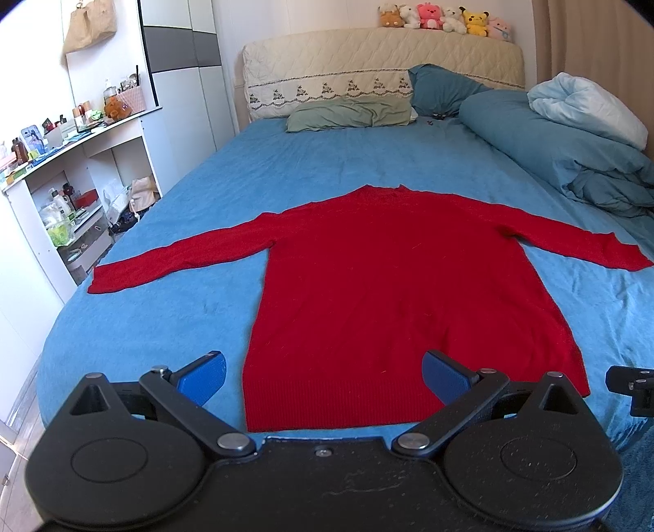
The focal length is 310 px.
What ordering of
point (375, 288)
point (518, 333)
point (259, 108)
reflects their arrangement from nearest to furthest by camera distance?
1. point (518, 333)
2. point (375, 288)
3. point (259, 108)

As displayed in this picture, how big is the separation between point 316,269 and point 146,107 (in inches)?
41.97

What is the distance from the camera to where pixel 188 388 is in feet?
0.342

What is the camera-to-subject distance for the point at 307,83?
1.520 metres

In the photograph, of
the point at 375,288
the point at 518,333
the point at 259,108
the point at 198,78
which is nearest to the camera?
the point at 518,333

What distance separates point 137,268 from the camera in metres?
0.504

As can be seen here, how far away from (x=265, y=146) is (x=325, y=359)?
3.486 ft

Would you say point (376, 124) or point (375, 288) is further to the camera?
point (376, 124)

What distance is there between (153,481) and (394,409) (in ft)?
0.902

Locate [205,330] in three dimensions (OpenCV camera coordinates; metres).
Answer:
(-0.163, 0.061, 0.390)

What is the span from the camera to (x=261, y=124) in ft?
4.852

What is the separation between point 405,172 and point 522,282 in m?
0.494

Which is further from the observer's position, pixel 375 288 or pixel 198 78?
pixel 198 78

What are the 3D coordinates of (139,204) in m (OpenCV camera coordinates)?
(-0.771, -0.336, 1.065)

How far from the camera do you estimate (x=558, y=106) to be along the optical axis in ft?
1.934

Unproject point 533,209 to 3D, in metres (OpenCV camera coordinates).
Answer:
(0.480, -0.175, 0.572)

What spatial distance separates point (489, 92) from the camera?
100.7cm

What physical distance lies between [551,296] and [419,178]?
487 mm

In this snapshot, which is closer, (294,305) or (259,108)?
(294,305)

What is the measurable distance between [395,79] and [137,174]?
4.791 ft

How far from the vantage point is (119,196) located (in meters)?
1.063

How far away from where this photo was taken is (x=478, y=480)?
0.045 meters

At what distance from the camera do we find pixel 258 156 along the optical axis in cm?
102.5
